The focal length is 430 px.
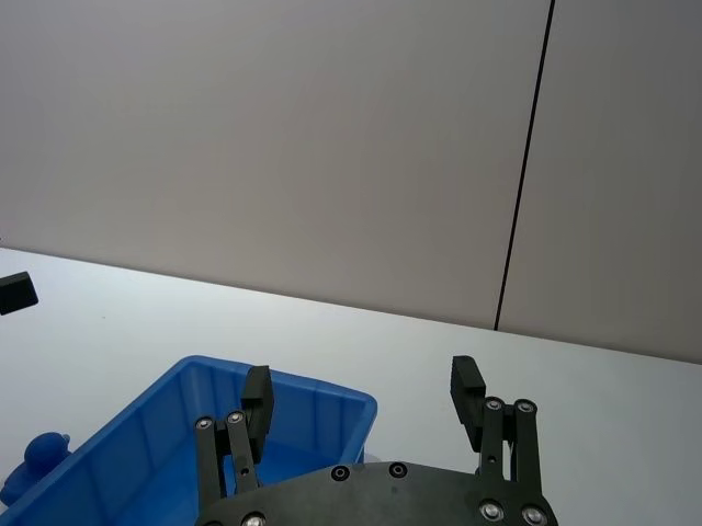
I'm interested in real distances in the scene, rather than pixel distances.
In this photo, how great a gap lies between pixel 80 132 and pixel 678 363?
871 millimetres

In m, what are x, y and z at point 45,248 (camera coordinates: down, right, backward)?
(-0.028, -0.552, -0.777)

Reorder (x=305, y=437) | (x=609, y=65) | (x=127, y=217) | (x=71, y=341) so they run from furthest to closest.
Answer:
(x=127, y=217)
(x=71, y=341)
(x=609, y=65)
(x=305, y=437)

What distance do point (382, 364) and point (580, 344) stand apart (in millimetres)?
259

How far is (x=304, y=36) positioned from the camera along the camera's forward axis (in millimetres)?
511

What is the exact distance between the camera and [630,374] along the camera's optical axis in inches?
19.13

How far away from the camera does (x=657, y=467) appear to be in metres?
0.372

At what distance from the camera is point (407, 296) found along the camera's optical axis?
59.5cm

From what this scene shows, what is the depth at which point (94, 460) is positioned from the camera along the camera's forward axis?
0.951ft

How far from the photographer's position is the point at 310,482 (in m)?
0.101

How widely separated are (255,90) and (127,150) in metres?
0.232

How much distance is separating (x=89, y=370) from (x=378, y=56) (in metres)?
0.484

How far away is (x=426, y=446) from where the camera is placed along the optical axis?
1.277 feet

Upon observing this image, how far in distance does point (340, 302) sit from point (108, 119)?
435mm

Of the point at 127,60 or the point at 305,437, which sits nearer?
the point at 305,437

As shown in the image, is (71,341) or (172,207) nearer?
(71,341)

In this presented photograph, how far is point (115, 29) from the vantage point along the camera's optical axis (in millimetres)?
575

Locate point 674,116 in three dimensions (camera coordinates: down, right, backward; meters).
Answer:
(-0.146, 0.322, -0.425)

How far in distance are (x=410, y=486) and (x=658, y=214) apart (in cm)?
49.3

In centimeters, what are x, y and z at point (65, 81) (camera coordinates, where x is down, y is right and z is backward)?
(-26.8, -41.7, -62.8)

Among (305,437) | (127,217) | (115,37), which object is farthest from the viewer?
(127,217)

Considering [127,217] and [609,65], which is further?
[127,217]

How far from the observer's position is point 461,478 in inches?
3.91
